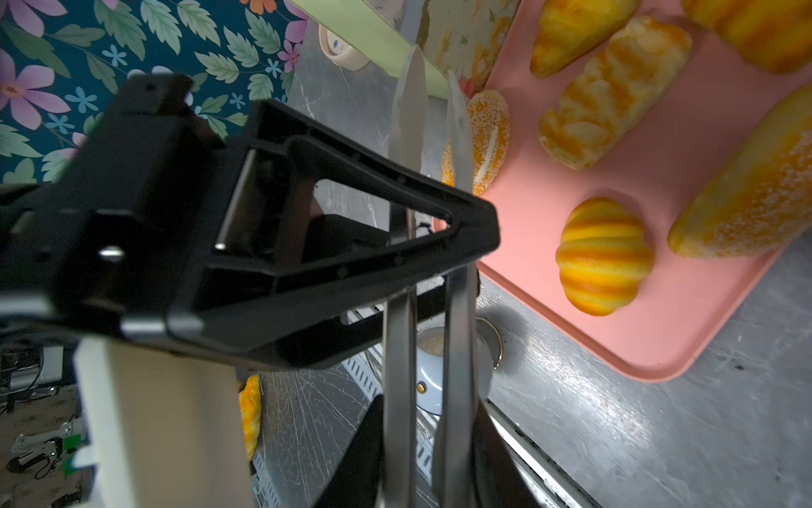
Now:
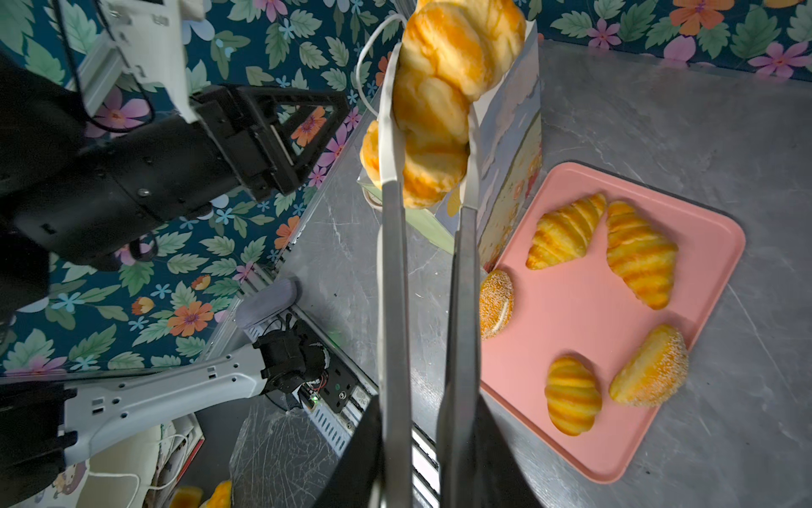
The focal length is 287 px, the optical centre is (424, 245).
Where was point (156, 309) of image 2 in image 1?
hidden
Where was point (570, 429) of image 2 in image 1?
[595, 305]
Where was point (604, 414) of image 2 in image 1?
[658, 279]
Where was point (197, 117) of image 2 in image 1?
moved
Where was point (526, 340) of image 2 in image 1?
[532, 189]
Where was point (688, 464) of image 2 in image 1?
out of view
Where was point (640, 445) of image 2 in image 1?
[727, 325]
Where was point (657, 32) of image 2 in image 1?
out of view
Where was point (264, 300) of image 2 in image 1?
hidden
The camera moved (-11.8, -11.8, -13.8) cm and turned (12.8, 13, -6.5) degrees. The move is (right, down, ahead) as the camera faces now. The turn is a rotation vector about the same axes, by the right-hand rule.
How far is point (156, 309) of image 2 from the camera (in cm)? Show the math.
In image 1: hidden, so can't triangulate
Estimated depth ≈ 60.4 cm
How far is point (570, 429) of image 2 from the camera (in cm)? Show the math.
In image 1: (595, 305)
Lens distortion: small, but non-square pixels can throw off triangulation
Estimated depth ≈ 37.8 cm
